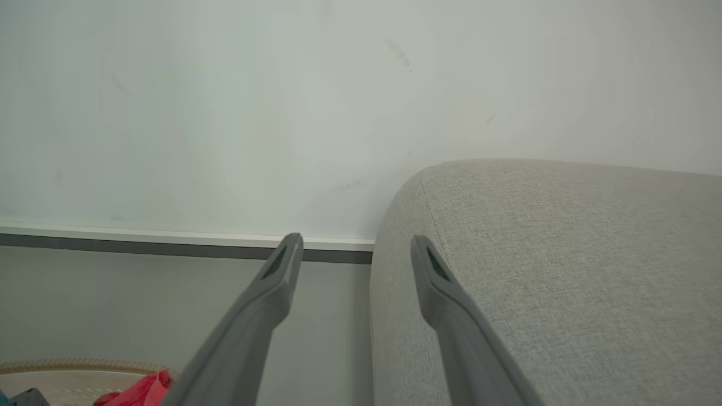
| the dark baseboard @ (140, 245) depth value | 60.4 cm |
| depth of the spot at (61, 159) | 47.9 cm |
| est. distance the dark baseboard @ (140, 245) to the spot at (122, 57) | 39.3 cm |
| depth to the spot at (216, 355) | 6.1 cm |
